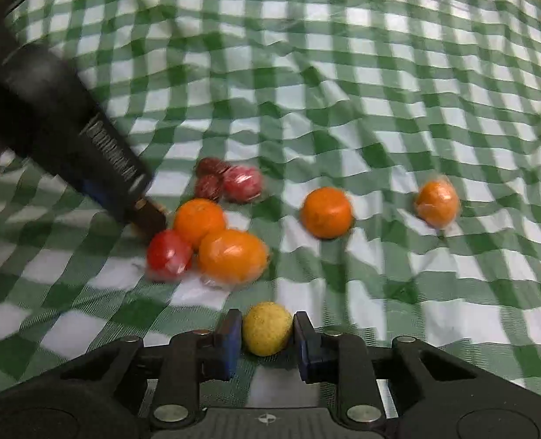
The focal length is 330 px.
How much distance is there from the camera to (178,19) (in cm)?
36.6

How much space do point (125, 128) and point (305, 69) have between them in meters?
0.228

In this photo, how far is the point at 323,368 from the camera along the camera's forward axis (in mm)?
91

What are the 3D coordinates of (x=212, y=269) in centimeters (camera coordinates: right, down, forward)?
(-3.2, 2.8, 17.9)

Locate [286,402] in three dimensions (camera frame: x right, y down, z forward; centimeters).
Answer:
(0.7, 8.1, 13.1)

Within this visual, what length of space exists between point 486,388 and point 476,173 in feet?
1.078

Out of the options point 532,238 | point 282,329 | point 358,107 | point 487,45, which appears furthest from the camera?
point 487,45

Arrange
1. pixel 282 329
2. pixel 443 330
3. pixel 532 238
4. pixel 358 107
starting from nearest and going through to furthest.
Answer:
1. pixel 282 329
2. pixel 443 330
3. pixel 532 238
4. pixel 358 107

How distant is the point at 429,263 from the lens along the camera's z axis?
0.685 ft

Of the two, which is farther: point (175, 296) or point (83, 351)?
point (175, 296)

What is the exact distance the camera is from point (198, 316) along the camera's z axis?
16.7cm

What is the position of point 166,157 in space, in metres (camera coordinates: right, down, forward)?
(-0.102, -0.061, 0.307)

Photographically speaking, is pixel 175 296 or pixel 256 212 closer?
pixel 175 296

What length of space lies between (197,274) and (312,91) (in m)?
0.268

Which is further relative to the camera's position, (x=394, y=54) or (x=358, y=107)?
(x=394, y=54)

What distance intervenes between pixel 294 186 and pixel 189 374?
8.44 inches

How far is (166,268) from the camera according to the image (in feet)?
0.593

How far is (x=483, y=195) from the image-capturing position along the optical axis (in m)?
0.288

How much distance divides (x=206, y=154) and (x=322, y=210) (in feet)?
0.472

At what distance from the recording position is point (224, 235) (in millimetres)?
186

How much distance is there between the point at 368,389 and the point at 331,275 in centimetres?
12.8

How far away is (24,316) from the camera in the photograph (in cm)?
14.9

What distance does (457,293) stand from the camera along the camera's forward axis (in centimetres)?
18.6
